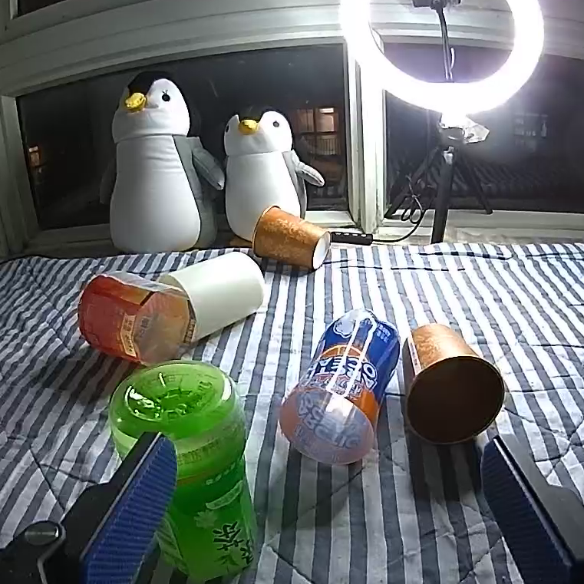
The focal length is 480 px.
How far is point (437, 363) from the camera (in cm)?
31.6
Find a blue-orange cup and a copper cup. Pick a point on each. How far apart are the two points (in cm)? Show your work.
Blue-orange cup: at (341, 387), depth: about 30.9 cm
Copper cup: at (452, 383), depth: about 32.7 cm
Gap across the image: about 8.0 cm
Depth gap = 32.7 - 30.9 = 1.8 cm
Distance = sqrt(gap across the image^2 + depth gap^2) = sqrt(8.0^2 + 1.8^2) = 8.2 cm
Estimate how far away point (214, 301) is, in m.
0.465
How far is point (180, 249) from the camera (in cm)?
70.8
